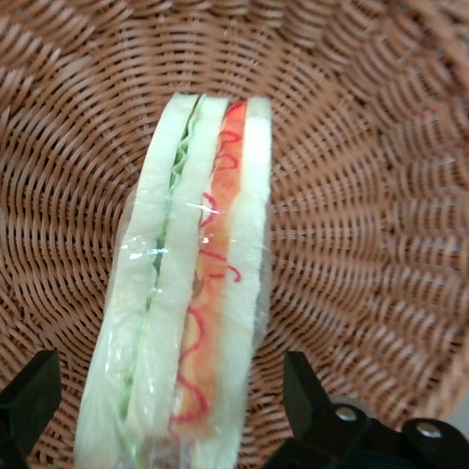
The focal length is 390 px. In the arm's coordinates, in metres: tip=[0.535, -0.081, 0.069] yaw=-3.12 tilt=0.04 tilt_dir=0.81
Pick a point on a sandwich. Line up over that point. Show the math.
Sandwich: at (186, 319)
Spot straight below the gripper: (175, 358)
Error right in the image: about 0.008 m
Error up in the image: about 0.033 m
Image right, in the arm's axes = (cos(yaw), sin(yaw)) = (cos(-3.12), sin(-3.12)) = (-1.000, -0.022)
Image up, in the arm's axes = (-sin(yaw), cos(yaw)) = (0.022, -1.000)
Move = error right * image right + error up * image up = 0.008 * (-1.000, -0.022) + 0.033 * (0.022, -1.000) = (-0.007, -0.033) m
Target = tip + move = (0.535, -0.081) + (-0.007, -0.033) = (0.528, -0.114) m
Length of the move = sqrt((-0.007)^2 + (-0.033)^2) = 0.034 m
Already lined up (within 0.02 m)? 0.034 >= 0.02, so no
